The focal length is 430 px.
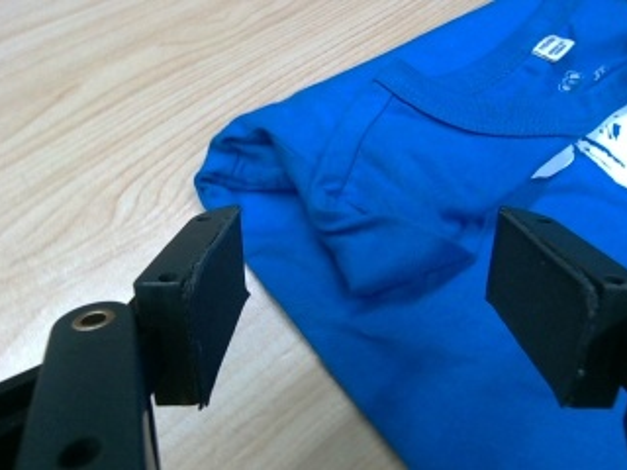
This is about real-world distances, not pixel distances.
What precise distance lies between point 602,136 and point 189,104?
177 mm

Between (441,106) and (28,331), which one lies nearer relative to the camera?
(28,331)

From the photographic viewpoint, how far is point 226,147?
0.169 m

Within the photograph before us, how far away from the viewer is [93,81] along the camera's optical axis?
203mm

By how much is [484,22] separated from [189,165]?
150 mm

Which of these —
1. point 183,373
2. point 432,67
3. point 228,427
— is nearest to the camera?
point 183,373

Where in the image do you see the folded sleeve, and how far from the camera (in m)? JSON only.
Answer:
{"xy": [379, 235], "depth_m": 0.143}

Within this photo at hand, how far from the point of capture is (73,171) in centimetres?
17.6

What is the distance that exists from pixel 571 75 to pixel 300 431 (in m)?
0.174

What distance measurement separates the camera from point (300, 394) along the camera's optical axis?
0.129 metres

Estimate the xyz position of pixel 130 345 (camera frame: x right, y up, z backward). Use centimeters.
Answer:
(-2.7, -1.6, -6.3)

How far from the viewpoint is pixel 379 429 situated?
0.404 ft

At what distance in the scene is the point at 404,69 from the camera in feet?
0.578

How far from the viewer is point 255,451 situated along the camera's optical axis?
0.122 m

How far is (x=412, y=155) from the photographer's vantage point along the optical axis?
0.156m

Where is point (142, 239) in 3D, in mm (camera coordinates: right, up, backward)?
(-63, -2, -159)

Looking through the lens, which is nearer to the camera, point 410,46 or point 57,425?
point 57,425

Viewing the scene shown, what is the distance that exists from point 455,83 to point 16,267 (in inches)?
7.20
